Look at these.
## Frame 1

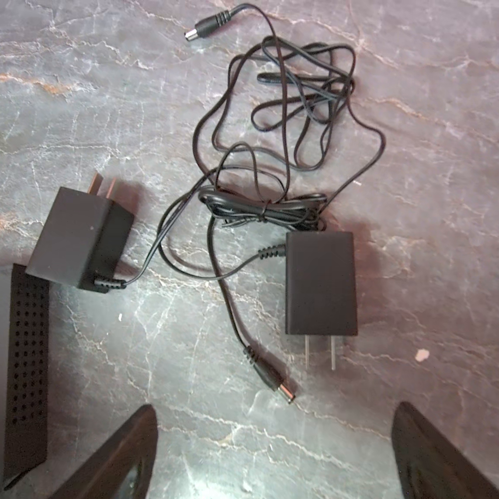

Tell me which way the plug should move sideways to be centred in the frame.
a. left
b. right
b. right
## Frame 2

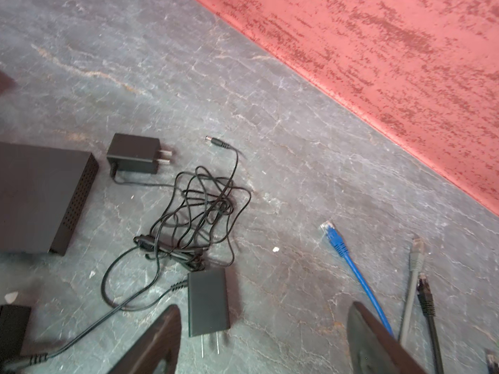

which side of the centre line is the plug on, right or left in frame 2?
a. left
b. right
a. left
